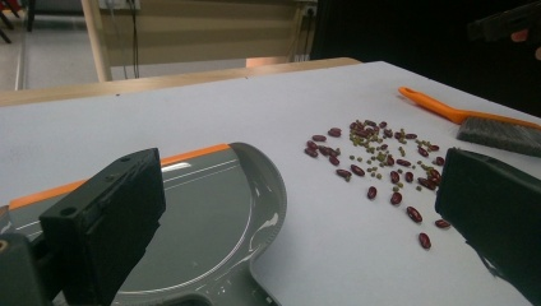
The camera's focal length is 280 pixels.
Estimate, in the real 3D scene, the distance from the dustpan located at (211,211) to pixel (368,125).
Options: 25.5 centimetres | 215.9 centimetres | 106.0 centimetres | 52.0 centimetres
25.5 centimetres
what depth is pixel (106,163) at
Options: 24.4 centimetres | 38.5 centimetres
24.4 centimetres
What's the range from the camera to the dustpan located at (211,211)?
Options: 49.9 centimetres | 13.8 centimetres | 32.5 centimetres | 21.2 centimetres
21.2 centimetres
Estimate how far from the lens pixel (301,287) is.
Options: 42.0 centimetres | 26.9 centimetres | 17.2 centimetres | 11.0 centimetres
17.2 centimetres
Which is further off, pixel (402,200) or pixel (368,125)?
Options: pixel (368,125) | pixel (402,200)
pixel (368,125)
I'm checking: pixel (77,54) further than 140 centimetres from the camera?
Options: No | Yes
Yes
